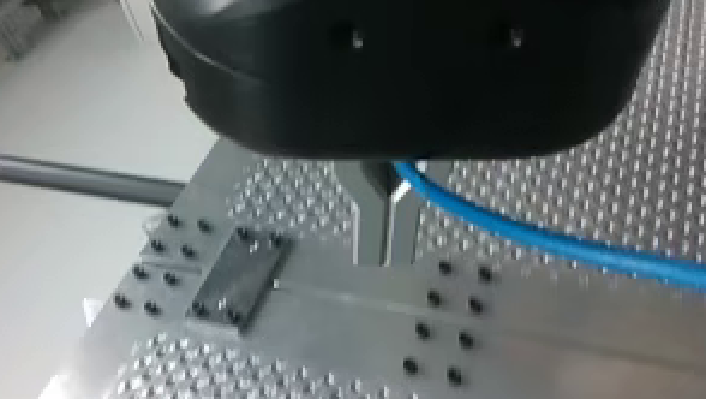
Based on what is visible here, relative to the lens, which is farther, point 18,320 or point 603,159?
point 18,320

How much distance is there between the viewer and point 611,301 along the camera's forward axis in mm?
504

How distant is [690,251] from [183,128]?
1558 mm

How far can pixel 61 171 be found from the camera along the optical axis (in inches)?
29.67

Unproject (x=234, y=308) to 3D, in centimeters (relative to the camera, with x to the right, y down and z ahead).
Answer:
(-9.0, 8.2, 54.4)

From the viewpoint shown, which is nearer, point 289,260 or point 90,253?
point 289,260

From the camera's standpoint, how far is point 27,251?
1748mm

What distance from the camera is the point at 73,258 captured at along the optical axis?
170.8 centimetres

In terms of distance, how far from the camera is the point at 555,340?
19.23 inches

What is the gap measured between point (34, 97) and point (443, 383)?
1970 mm

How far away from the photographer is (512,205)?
584 millimetres

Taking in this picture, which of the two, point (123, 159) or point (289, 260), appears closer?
point (289, 260)

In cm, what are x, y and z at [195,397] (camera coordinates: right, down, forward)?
(-10.9, 13.8, 49.9)

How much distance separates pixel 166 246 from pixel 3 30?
1.976m

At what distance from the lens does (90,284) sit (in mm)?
1643

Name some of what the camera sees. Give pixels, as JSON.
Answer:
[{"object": "blue cable", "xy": [630, 263]}]

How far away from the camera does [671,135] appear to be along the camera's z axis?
0.620 meters

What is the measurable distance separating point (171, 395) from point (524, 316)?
0.252 metres
